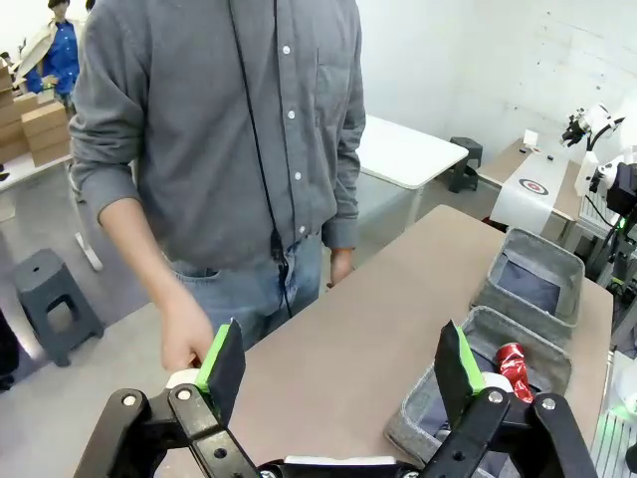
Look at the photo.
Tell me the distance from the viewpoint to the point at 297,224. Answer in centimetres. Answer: 60.1 cm
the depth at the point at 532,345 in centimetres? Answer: 56.8 cm
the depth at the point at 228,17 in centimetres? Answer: 37.5 cm
